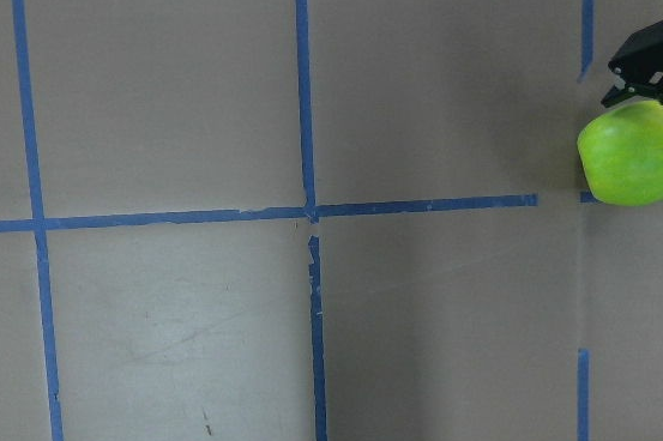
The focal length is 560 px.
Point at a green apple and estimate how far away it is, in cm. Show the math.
Location: (621, 144)
Edges: (620, 108), (620, 204)
Size in pixels = 204 − 108 = 96 px
True size ≈ 7.7 cm
Distance from the camera = focal length × true size / size in pixels = 560 × 7.7 / 96 = 44.9 cm
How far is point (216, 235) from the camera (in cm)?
48.8
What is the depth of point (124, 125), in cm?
47.7
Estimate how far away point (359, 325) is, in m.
0.498
